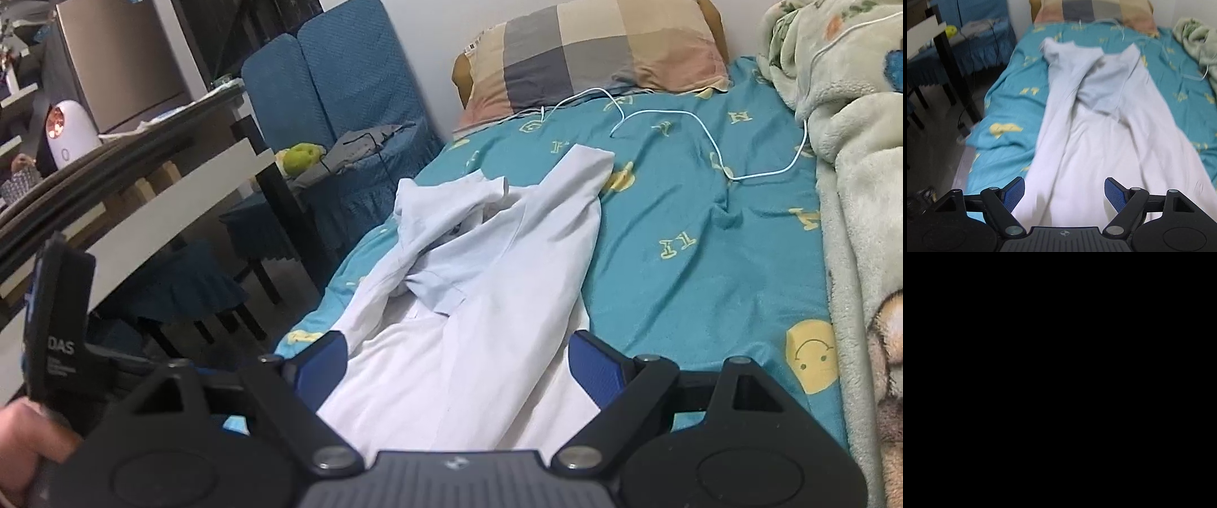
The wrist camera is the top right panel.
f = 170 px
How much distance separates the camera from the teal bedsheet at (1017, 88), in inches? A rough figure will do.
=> 16 inches
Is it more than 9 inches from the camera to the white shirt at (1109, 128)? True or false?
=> True
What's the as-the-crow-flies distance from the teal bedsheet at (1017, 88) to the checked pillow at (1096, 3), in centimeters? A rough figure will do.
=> 78 centimeters
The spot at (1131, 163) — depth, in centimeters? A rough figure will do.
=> 26 centimeters
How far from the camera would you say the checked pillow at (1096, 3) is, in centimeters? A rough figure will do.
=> 80 centimeters
